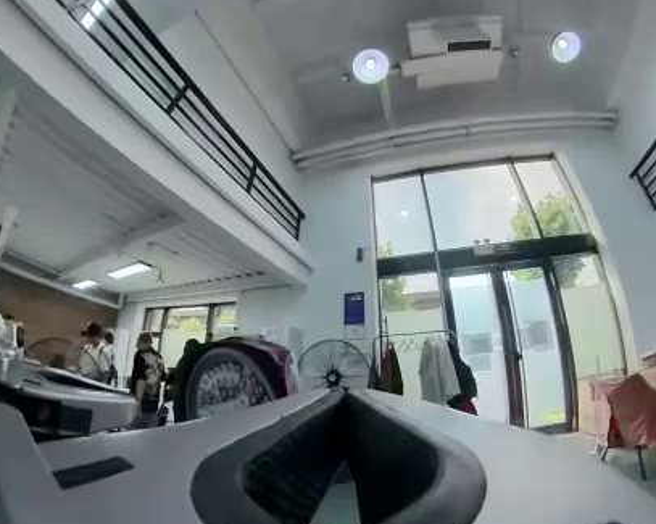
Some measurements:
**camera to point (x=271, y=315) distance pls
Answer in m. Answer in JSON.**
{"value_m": 3.78}

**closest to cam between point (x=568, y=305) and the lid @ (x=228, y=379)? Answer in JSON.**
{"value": "lid @ (x=228, y=379)"}

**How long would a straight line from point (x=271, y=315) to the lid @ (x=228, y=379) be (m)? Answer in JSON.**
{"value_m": 3.57}

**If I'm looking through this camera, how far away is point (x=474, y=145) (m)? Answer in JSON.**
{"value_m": 3.58}

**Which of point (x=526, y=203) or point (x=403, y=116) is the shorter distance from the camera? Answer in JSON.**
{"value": "point (x=526, y=203)"}

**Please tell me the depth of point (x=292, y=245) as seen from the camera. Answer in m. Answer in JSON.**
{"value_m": 3.27}

